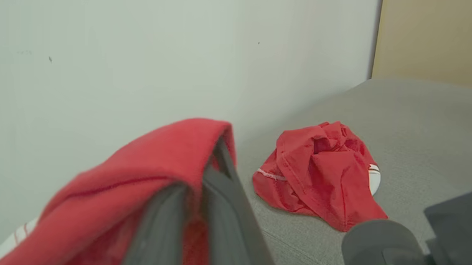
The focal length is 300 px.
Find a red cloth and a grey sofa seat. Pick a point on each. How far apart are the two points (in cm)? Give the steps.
Red cloth: pixel (313, 183), depth: about 49.2 cm
Grey sofa seat: pixel (451, 137), depth: about 67.2 cm
Offset in the image plane: about 40.2 cm
Depth offset = 67.2 - 49.2 = 18.0 cm
Distance = sqrt(offset in the image plane^2 + depth offset^2) = sqrt(40.2^2 + 18.0^2) = 44.0 cm
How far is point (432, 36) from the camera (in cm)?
117.9
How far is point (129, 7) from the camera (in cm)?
58.2
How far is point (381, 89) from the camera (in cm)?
104.7
